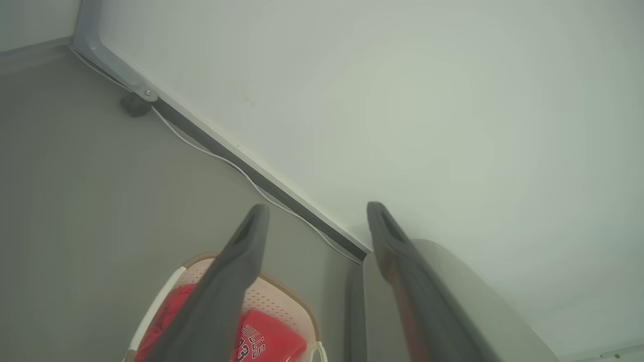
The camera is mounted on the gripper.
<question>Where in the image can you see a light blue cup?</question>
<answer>I can't find the light blue cup in this picture.</answer>
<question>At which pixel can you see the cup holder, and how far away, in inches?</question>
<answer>I can't see the cup holder here.</answer>
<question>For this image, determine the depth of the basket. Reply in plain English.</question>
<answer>Measured from the camera, the basket is 18.8 inches away.</answer>
